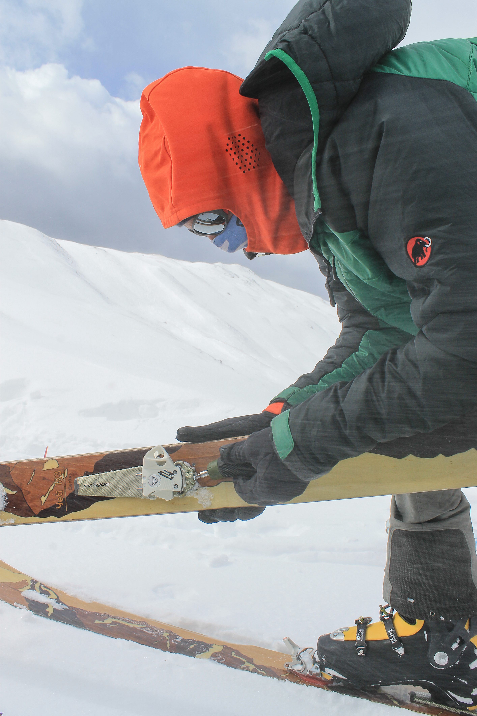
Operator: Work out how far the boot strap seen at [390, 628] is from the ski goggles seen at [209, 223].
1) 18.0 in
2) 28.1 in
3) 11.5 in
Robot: 2)
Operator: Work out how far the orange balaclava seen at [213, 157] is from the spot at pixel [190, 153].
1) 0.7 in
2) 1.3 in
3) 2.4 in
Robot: 2)
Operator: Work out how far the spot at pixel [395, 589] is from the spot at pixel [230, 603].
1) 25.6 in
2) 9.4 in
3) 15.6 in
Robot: 3)
